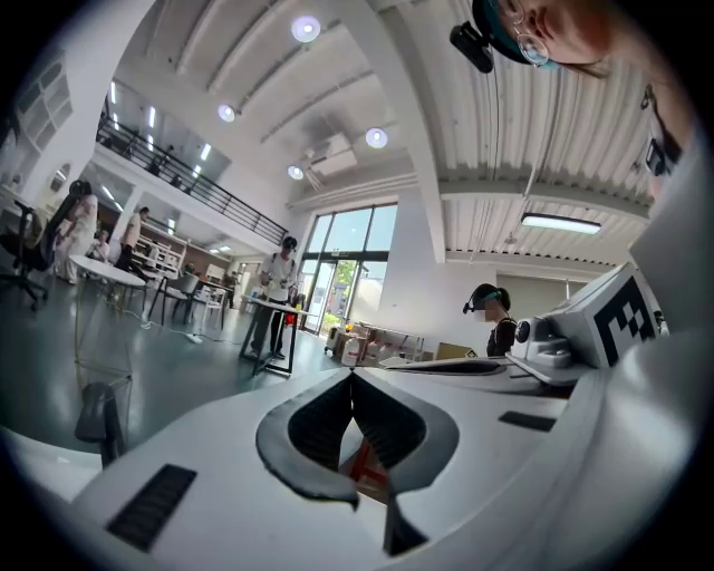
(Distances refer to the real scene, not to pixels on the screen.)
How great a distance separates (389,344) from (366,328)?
0.600 m

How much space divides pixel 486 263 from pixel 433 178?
2.503 meters

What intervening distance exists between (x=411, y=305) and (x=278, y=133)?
6680 millimetres

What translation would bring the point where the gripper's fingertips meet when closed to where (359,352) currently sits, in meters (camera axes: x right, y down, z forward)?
(0.111, 1.307, 2.998)

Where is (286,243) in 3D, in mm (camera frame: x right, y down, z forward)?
(-879, -508, 2090)

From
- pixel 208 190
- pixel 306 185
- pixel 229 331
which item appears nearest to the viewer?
pixel 229 331

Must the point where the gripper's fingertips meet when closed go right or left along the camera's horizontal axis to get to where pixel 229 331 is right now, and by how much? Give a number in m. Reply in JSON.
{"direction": "left", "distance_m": 2.150}

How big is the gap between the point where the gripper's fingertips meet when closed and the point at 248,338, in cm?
211.2

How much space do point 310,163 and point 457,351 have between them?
589.4cm

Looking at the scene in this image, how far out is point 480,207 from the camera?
1938 millimetres

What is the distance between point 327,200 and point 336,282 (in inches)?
124.08

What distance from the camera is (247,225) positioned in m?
5.249

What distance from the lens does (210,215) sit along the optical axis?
3973 mm

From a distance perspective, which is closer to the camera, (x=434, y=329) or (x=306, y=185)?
(x=434, y=329)

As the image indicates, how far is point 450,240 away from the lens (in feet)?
9.802

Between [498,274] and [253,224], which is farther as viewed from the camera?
[253,224]

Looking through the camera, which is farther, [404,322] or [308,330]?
[308,330]

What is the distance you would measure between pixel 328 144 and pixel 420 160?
409.0 centimetres

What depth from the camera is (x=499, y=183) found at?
1.401 meters

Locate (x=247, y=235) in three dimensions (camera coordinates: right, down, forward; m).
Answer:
(-3.659, -1.609, 5.149)

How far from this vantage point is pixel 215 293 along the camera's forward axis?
2220 millimetres

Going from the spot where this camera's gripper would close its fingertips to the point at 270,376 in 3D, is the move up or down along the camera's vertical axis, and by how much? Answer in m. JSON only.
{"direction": "down", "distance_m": 0.934}

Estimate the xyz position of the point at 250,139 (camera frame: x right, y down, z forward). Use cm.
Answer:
(-365.9, -507.9, 435.7)

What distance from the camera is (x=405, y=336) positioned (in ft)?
10.167

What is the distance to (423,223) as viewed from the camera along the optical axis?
3855 mm

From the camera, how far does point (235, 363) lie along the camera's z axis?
1.531 m

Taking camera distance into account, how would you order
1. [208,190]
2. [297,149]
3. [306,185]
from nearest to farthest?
[208,190], [297,149], [306,185]
